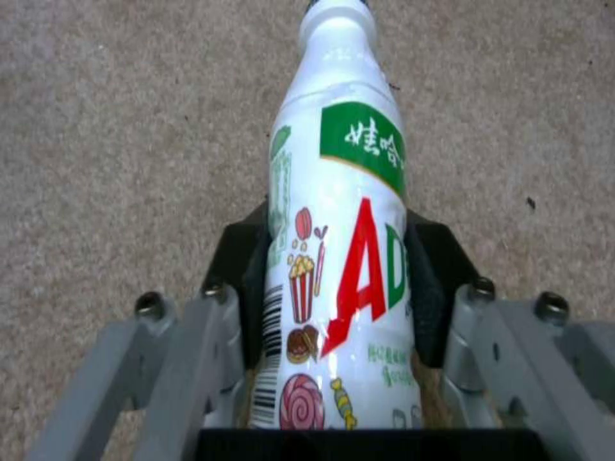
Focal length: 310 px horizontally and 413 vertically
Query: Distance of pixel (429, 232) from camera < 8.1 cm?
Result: no
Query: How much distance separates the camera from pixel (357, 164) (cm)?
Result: 9.9
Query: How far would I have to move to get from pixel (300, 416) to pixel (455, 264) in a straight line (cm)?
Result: 5.6
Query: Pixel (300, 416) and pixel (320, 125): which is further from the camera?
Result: pixel (320, 125)
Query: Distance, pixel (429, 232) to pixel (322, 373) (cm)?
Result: 5.0
